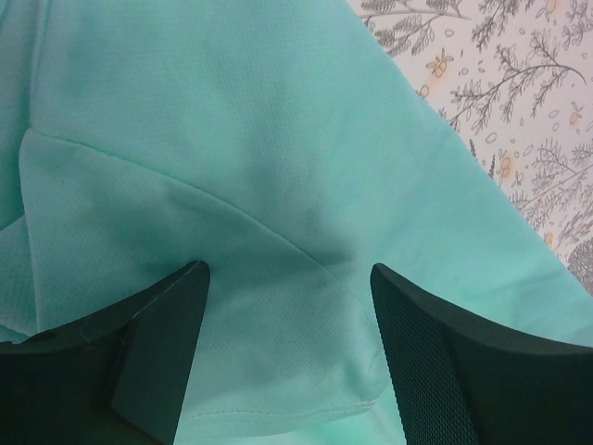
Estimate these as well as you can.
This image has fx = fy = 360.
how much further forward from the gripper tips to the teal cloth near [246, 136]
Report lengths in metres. Something like 0.03 m.
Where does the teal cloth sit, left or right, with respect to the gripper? left
